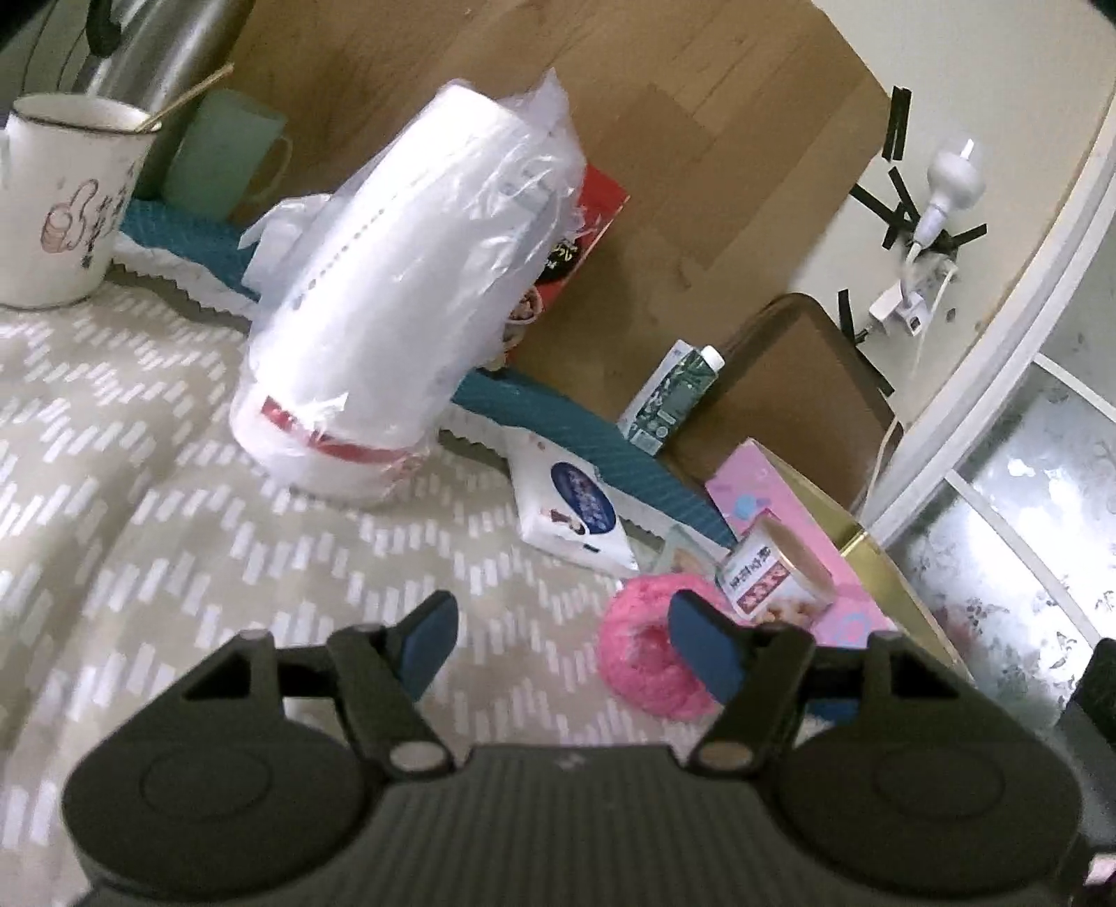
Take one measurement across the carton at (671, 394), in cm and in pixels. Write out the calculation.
Actual size ≈ 5.5 cm
Opposite edges: (649, 378), (691, 409)
Apparent size = sqrt((691 - 649)^2 + (409 - 378)^2) = 52 px
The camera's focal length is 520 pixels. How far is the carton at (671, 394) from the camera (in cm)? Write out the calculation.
Depth = focal length * actual size / apparent size = 520 * 5.5 / 52 = 55.0 cm
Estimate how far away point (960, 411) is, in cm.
67.9
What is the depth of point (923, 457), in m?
0.719
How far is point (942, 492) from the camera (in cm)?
69.1
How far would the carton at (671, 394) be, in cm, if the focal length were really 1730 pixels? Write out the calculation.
Depth = focal length * actual size / apparent size = 1730 * 5.5 / 52 = 183.0 cm
